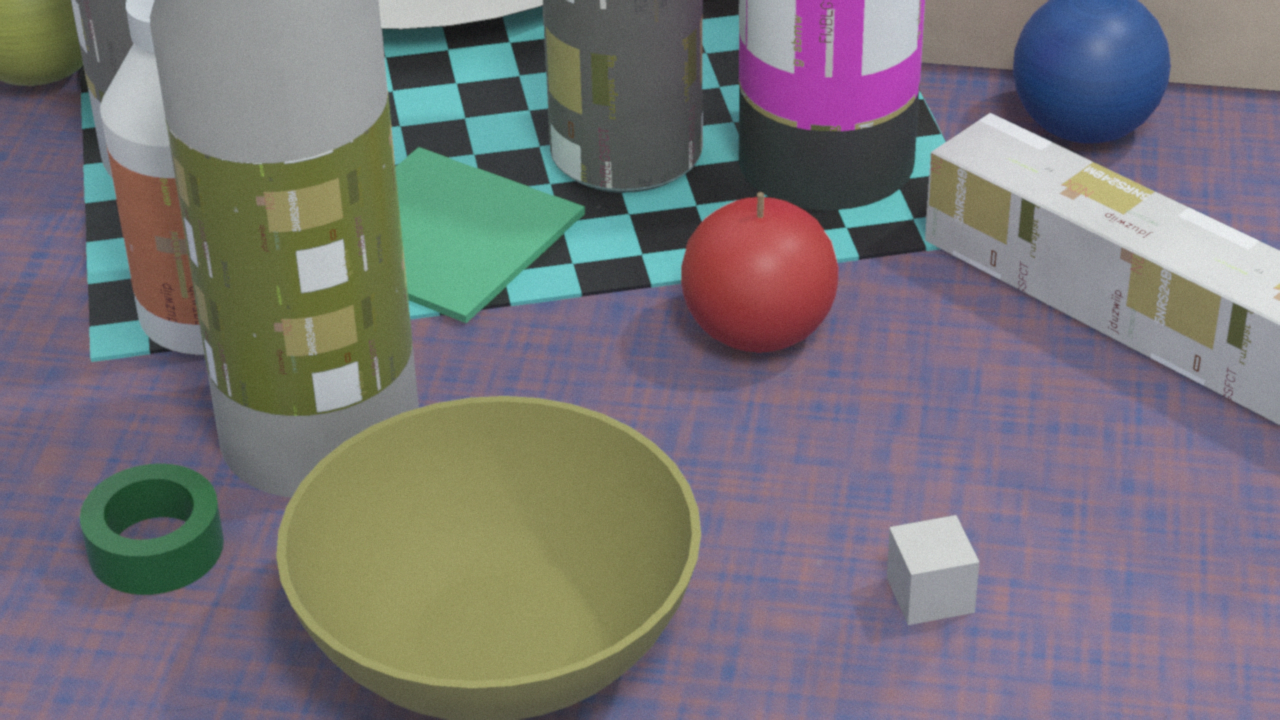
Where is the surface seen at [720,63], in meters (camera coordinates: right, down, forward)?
(0.037, -0.135, 1.150)

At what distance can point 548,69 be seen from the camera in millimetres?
1056

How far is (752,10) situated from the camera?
3.351ft

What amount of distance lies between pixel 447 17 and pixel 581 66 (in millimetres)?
143

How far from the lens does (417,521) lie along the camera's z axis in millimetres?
894

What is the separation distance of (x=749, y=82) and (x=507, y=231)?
11.7 centimetres

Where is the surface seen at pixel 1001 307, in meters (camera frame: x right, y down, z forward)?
(0.144, -0.021, 1.010)

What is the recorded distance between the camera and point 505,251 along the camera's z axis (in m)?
1.036

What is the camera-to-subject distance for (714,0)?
119.2 cm

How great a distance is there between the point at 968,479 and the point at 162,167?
1.049ft

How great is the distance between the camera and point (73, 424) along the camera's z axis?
966mm

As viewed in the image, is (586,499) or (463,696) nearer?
(463,696)

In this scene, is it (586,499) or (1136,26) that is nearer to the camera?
(586,499)

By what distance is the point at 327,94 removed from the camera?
827 millimetres

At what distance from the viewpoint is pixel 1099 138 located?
107.6 cm

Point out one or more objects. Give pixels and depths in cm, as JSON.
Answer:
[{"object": "block", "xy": [932, 570], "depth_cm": 86.0}]

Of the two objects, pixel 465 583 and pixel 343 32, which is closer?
pixel 343 32

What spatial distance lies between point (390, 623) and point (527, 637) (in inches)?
1.89
